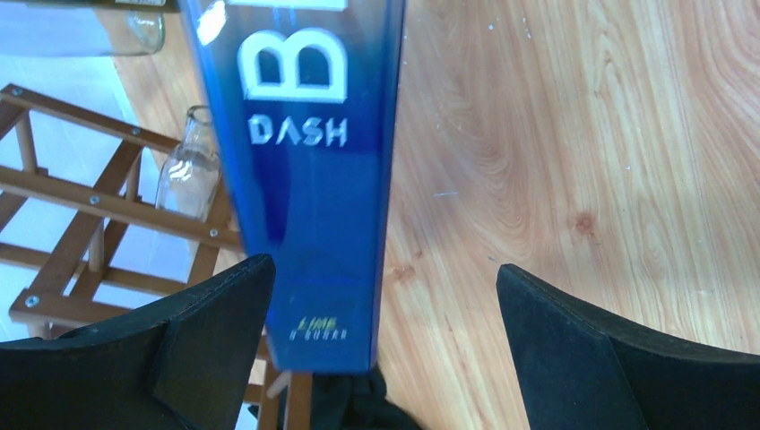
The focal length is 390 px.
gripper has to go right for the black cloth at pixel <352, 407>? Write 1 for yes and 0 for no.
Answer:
0
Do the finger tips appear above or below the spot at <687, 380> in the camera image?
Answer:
Above.
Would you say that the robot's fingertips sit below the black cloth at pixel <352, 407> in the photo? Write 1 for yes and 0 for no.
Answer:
0.
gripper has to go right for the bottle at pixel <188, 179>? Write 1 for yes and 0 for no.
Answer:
0
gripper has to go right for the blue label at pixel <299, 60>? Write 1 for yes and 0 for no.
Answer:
0
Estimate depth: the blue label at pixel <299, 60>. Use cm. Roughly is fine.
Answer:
11 cm.
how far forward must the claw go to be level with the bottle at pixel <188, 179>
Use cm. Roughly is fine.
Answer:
20 cm.
